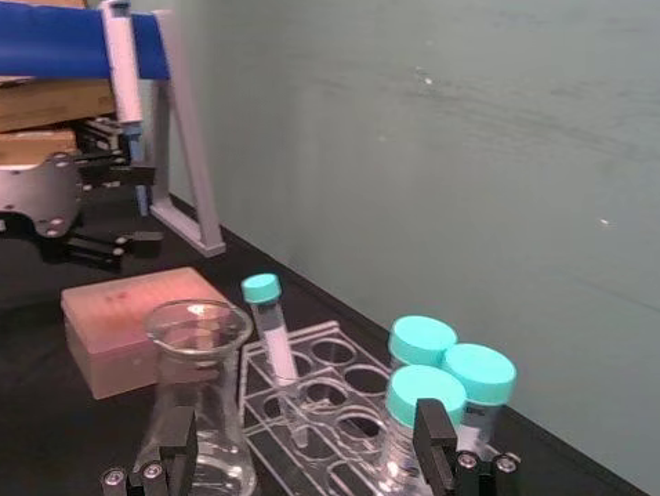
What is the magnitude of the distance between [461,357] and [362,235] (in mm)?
786

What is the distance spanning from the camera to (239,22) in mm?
1216

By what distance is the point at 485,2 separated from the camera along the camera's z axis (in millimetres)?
779

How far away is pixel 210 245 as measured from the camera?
64.1 centimetres

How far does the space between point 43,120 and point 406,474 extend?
5.929 feet

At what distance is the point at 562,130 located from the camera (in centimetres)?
73.6

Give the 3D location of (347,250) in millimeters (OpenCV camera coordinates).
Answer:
(33, 5, 1102)

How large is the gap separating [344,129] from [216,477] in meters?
0.861

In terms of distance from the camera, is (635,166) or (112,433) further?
(635,166)

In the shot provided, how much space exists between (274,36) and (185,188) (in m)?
0.618

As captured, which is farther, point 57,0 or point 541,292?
point 57,0

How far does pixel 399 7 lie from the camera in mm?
889

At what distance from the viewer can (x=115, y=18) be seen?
1.655ft

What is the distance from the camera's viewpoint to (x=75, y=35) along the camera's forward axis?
0.500 meters

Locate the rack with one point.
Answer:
(327, 433)

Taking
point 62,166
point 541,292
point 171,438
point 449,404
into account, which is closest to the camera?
point 171,438

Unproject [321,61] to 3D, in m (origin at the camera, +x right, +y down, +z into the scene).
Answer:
(-0.018, -0.362, 1.047)

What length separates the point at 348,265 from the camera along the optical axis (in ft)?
3.635
